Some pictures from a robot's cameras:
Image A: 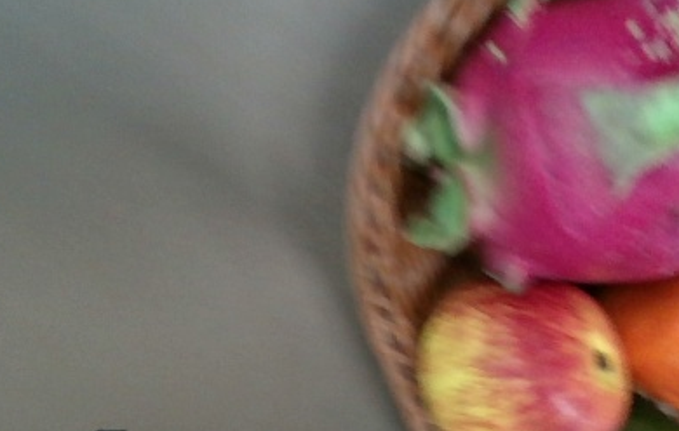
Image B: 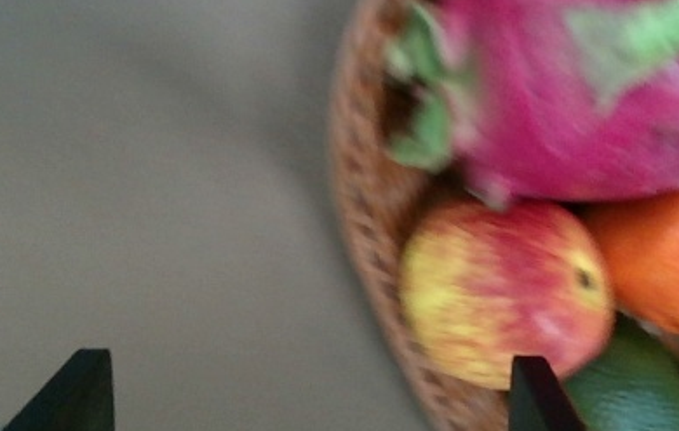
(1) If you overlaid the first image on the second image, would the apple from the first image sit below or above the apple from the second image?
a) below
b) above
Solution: a
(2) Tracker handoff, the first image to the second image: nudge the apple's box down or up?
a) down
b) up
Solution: b
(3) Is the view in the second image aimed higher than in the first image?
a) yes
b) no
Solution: b
